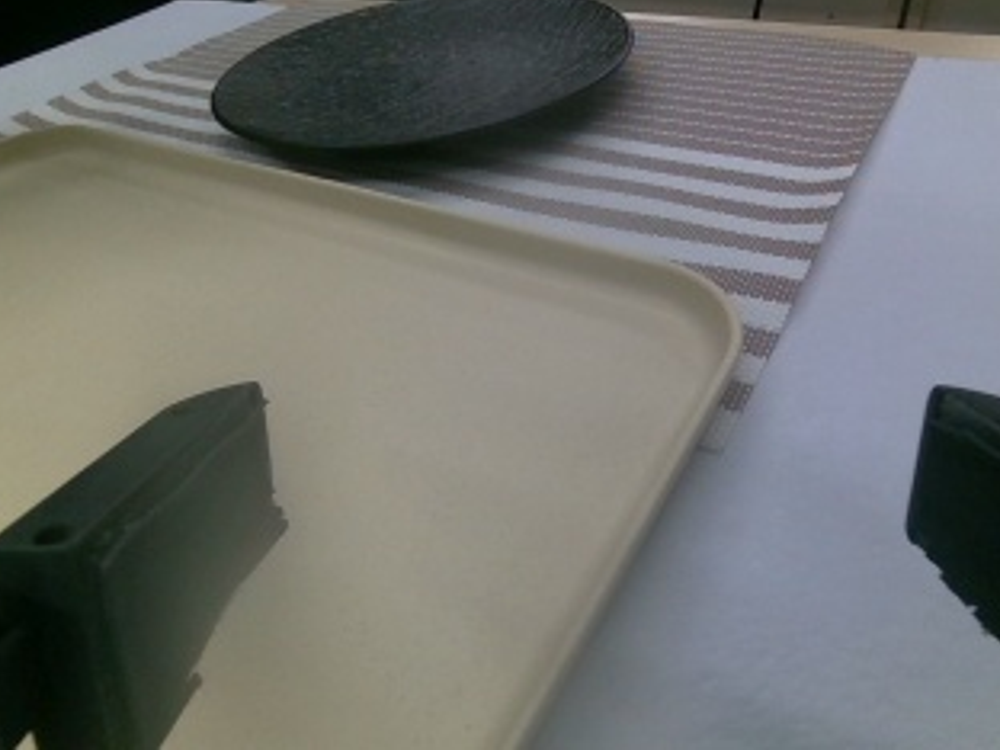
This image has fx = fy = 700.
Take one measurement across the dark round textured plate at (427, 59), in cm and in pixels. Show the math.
True span ≈ 19.9 cm
Edge pixels: (217, 115), (631, 27)
Span in pixels = √((631 − 217)² + (115 − 27)²) = 423 px
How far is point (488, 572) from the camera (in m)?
0.15
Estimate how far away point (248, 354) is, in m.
0.21
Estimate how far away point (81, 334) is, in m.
0.23
